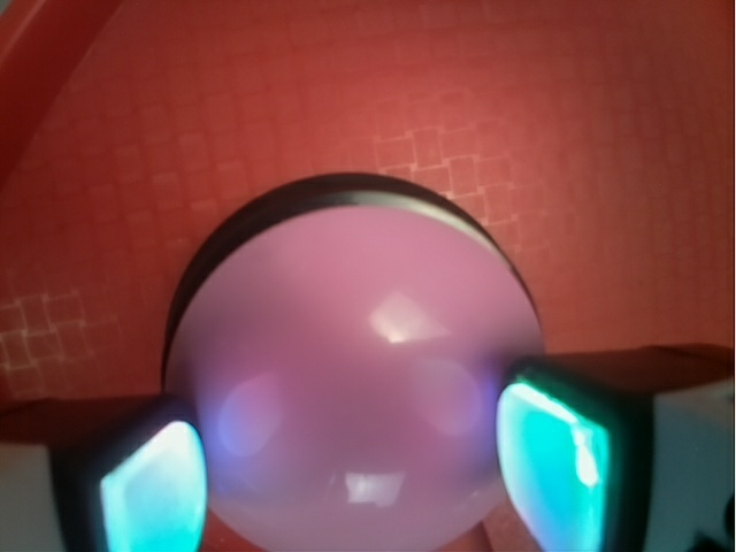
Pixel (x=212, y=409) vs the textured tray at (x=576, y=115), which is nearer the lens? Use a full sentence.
Out of pixel (x=212, y=409) and the textured tray at (x=576, y=115), closest to the camera is pixel (x=212, y=409).
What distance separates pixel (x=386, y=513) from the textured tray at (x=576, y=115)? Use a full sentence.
Going straight from pixel (x=386, y=513) to the textured tray at (x=576, y=115) covers 10.2 cm.
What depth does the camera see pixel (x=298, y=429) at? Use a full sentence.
Relative to the camera, pixel (x=298, y=429) sits at a depth of 6.5 cm.
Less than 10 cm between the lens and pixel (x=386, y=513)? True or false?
True
